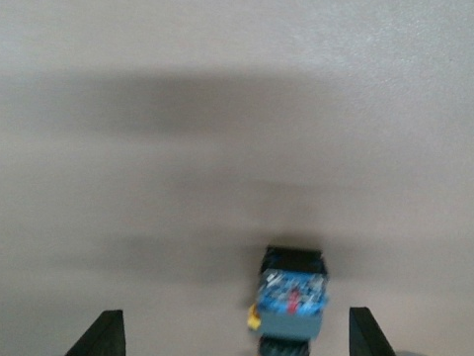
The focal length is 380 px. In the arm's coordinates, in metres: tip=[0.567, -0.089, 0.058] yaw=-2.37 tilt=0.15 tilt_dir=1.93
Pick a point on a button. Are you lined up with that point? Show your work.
Button: pixel (287, 318)
Spot straight below the gripper: (247, 256)
Error right in the picture ~ 0.023 m
Error up in the picture ~ -0.018 m
Picture right, in the arm's axes = (cos(yaw), sin(yaw)) = (cos(-2.37), sin(-2.37)) = (-0.717, -0.697)
Picture up, in the arm's axes = (-sin(yaw), cos(yaw)) = (0.697, -0.717)
Move = error right * picture right + error up * picture up = 0.023 * (-0.717, -0.697) + (-0.018) * (0.697, -0.717) = (-0.029, -0.003) m
Goal = tip + move = (0.567, -0.089) + (-0.029, -0.003) = (0.538, -0.092) m
Length of the move = sqrt((-0.029)**2 + (-0.003)**2) = 0.029 m
Lined up (within 0.02 m)? 0.029 >= 0.02, so no
